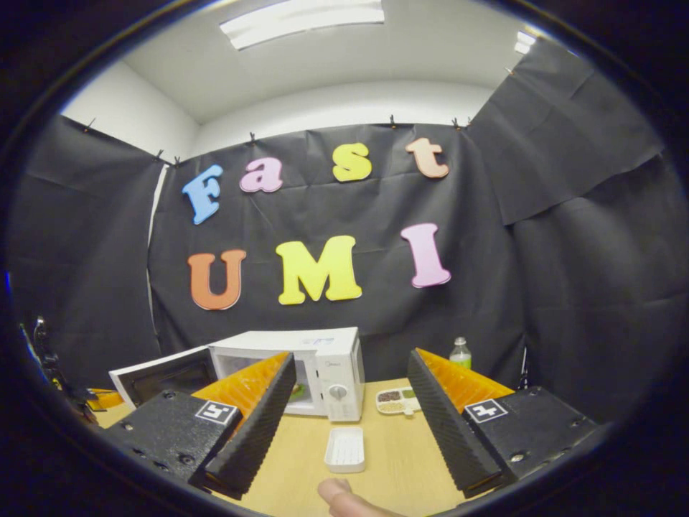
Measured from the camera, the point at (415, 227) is 36.6 inches away.
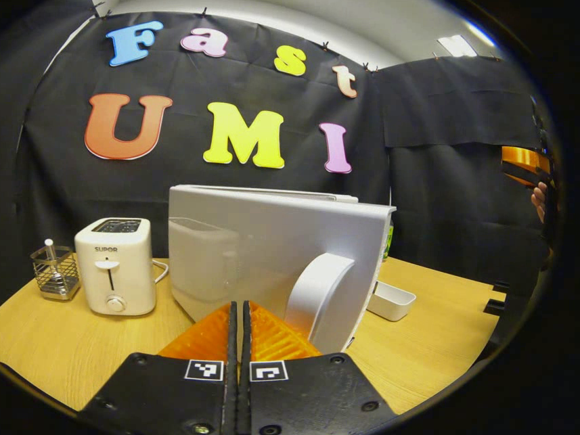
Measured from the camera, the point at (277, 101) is 33.6 inches away.
